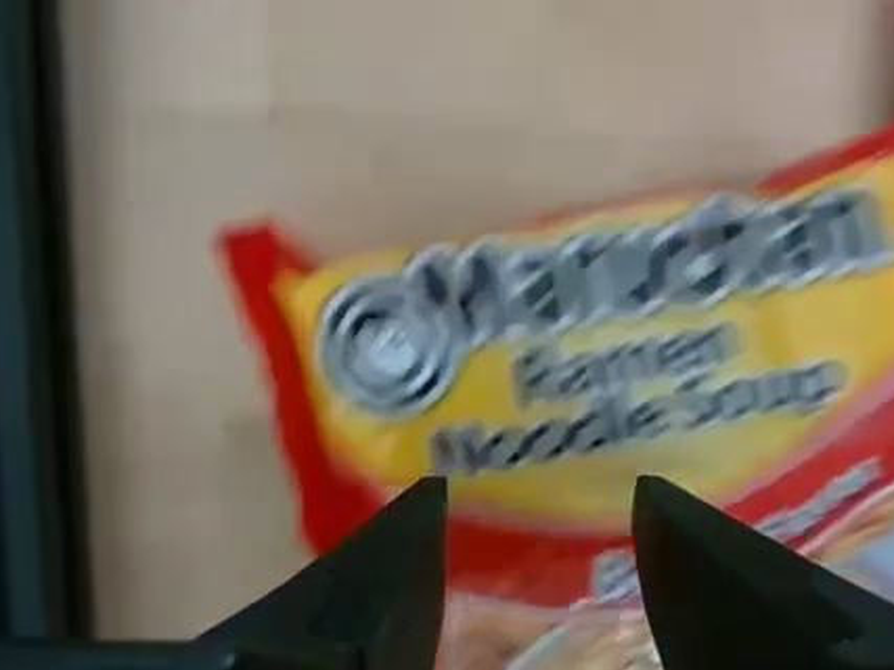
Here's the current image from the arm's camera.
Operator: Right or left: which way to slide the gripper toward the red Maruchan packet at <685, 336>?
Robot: Right, no doubt.
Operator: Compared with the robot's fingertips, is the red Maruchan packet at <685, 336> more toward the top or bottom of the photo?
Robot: The red Maruchan packet at <685, 336> is closer to the top edge than the robot's fingertips.
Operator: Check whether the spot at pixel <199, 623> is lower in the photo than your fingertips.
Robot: Yes.
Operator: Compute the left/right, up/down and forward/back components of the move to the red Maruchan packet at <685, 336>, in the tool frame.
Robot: It's 2.5 cm right, 2.4 cm up and 1.3 cm forward in the gripper's frame.
